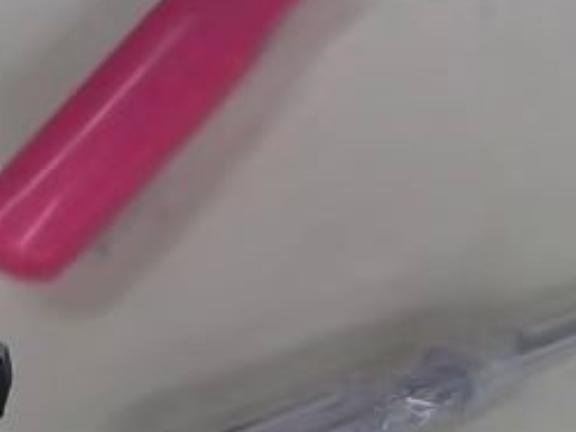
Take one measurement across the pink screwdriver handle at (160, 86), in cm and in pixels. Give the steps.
Real span ≈ 2.1 cm
Endpoints: (117, 46), (200, 124)
Span in the image = √((200 − 117)² + (124 − 46)²) = 114 px
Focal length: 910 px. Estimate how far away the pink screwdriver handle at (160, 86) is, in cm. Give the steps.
Distance from the camera = focal length × real span ÷ span in the image = 910 × 2.1 ÷ 114 = 16.8 cm
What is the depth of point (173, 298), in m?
0.187
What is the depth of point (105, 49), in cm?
18.6
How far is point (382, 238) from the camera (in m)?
0.186
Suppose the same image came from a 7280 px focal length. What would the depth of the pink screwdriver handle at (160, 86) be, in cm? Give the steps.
Distance from the camera = focal length × real span ÷ span in the image = 7280 × 2.1 ÷ 114 = 134.1 cm
